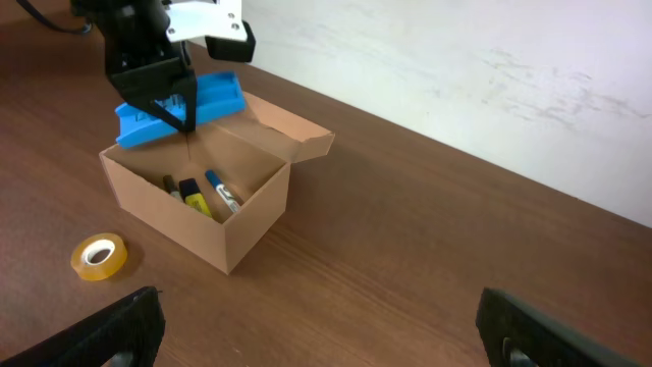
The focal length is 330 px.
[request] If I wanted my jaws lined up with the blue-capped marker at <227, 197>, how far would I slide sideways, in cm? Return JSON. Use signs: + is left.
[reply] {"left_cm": 14.4}
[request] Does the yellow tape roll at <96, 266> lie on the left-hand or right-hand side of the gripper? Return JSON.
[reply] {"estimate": "left"}
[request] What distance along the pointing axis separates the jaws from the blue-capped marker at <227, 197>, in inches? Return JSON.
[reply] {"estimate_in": 14.4}
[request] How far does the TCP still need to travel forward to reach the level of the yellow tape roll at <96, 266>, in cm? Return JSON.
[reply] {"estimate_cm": 23.3}
